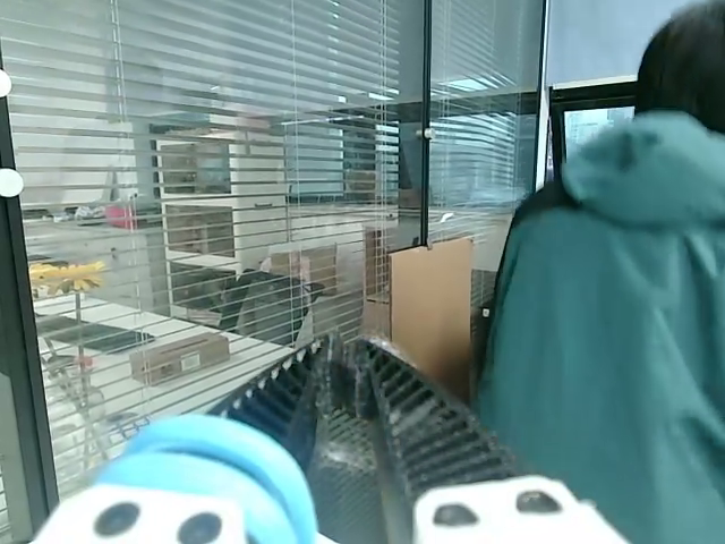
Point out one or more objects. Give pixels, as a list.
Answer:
- blue strap (206, 464)

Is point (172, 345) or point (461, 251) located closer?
point (172, 345)

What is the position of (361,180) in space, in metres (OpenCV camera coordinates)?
(0.012, -0.190, 1.157)

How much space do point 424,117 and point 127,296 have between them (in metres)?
0.898

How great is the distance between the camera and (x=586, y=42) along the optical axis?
2.035m

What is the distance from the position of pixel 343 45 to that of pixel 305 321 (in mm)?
568

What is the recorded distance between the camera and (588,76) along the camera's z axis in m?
2.060

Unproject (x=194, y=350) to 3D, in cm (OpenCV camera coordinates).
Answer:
(-27.0, 14.2, 85.5)

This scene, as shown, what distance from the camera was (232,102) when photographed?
84.6 centimetres

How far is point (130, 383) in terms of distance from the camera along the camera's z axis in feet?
2.521

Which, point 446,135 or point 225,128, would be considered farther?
point 446,135

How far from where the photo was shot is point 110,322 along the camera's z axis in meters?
0.731

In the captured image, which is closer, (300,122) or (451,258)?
(300,122)

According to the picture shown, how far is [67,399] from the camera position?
692mm

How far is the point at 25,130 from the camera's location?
60.7 cm

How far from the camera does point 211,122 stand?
2.679 ft

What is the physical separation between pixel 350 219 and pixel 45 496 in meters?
0.738

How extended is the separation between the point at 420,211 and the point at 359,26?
492mm
